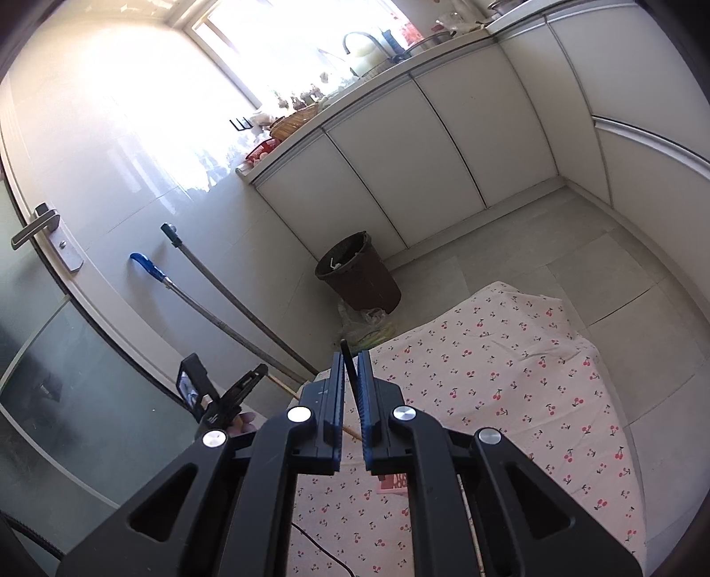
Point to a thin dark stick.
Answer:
[349, 366]

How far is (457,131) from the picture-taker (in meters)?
0.850

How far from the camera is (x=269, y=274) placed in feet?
3.245

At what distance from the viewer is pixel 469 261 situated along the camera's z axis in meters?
1.021

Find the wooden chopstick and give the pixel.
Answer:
(283, 386)

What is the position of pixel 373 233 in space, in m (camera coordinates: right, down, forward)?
(0.103, -0.264, 1.182)

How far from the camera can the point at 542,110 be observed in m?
0.663

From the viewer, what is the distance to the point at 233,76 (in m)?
1.250

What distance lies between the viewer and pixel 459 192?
1011mm

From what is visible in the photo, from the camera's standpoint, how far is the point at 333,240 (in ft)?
4.031

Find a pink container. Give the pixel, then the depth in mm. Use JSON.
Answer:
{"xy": [393, 482], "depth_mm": 268}

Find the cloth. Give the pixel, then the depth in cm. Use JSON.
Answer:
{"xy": [510, 377], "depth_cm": 34.4}

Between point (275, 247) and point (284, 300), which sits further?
point (275, 247)

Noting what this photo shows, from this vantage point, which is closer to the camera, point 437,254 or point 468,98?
point 468,98

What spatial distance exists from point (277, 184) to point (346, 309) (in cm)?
61.2

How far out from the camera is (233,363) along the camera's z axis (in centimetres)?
69.4

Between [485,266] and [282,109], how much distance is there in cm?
142.1

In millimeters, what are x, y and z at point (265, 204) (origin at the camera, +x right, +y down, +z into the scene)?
(-376, -395, 1130)

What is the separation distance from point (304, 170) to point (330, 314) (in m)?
0.628

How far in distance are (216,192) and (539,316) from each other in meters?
1.064

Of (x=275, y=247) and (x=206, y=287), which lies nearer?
(x=206, y=287)

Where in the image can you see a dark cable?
(337, 559)
